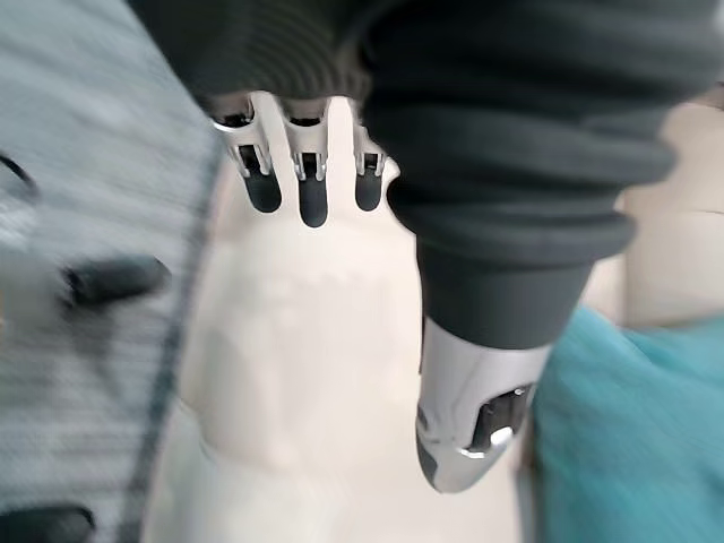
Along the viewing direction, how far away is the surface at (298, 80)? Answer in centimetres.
6.7 centimetres
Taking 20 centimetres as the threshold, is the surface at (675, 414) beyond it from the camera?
yes
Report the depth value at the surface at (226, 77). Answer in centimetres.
7.0 centimetres
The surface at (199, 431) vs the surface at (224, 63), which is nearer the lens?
the surface at (224, 63)
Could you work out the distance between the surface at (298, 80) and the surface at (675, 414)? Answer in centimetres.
35.5 centimetres
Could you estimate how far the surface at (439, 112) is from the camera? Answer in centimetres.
4.9 centimetres
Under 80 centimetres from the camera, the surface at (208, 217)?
yes
